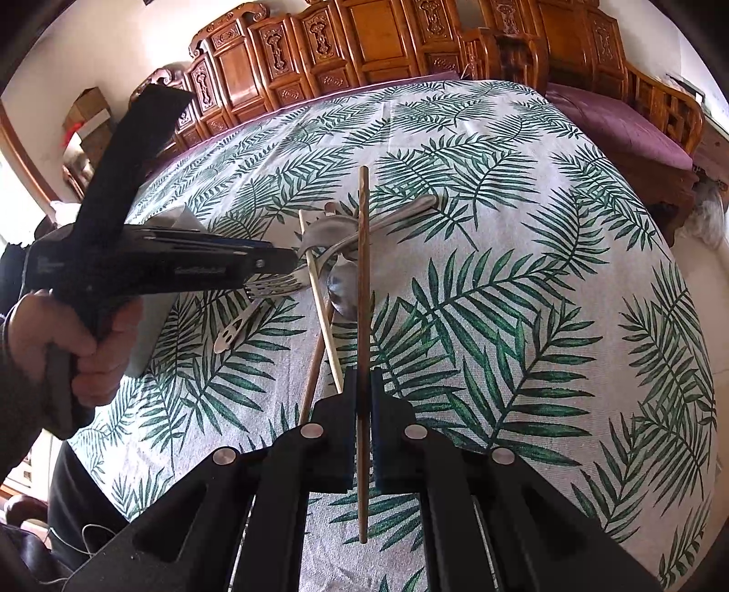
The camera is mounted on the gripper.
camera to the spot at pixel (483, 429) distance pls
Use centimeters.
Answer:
Close to 13.1 cm.
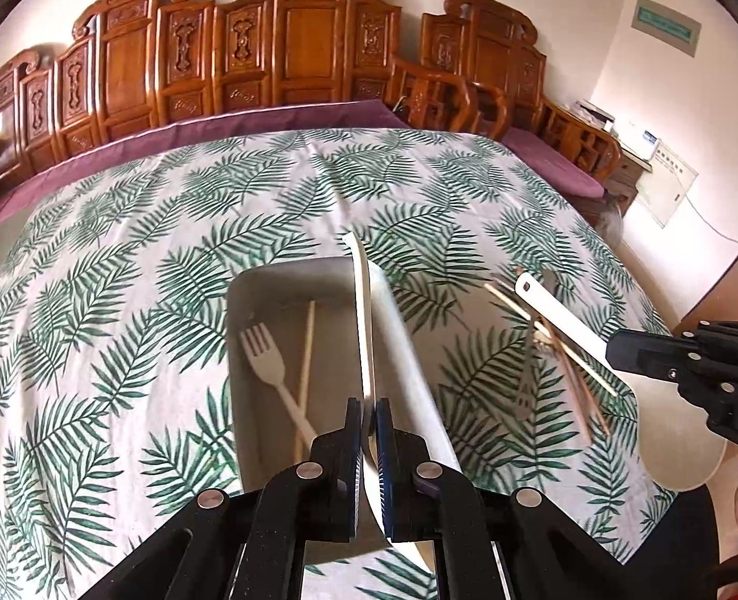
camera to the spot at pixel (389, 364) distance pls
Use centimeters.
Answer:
Close to 24.5 cm.
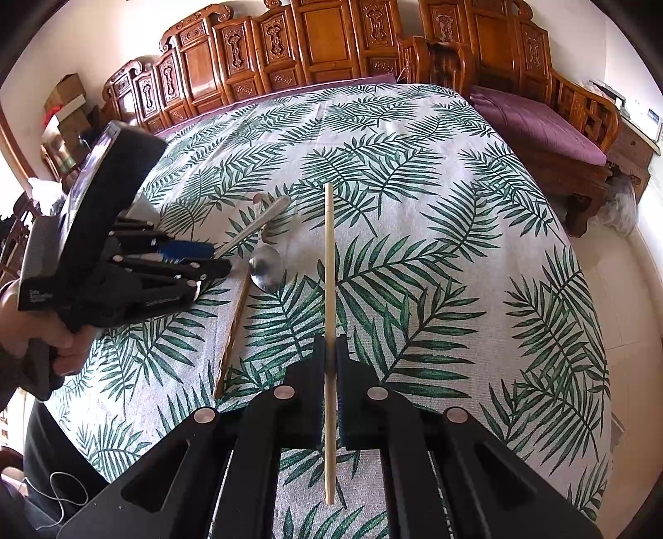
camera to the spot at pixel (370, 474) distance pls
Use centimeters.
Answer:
Close to 12.0 cm.
